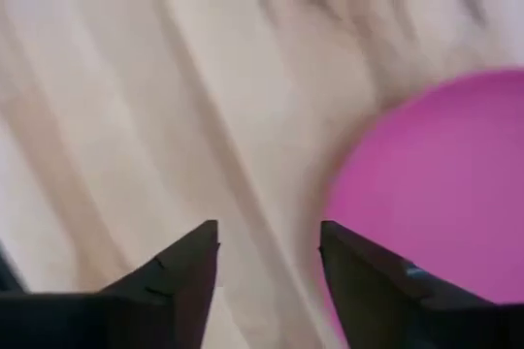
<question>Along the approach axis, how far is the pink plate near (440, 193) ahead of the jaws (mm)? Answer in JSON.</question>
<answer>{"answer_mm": 76}</answer>
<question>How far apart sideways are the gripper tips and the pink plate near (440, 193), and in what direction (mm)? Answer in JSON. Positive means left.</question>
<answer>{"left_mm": -110}</answer>
